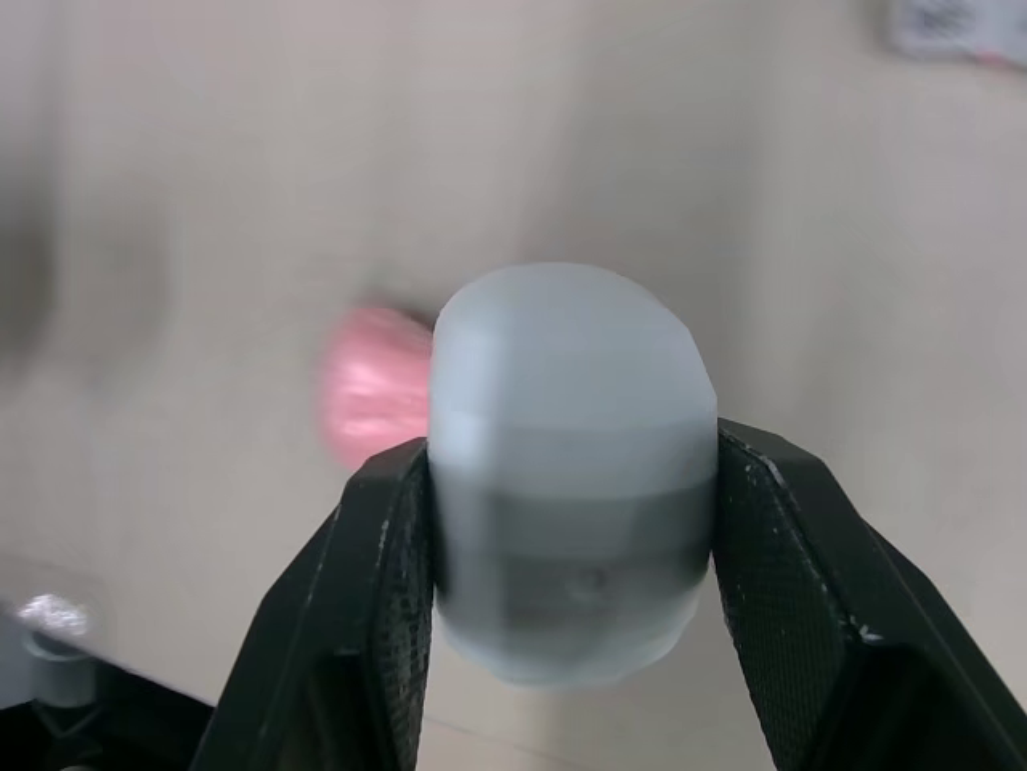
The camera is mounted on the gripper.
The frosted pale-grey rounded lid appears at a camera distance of 7.7 cm.
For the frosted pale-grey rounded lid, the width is 3.8 cm.
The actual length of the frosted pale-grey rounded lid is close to 5.9 cm.
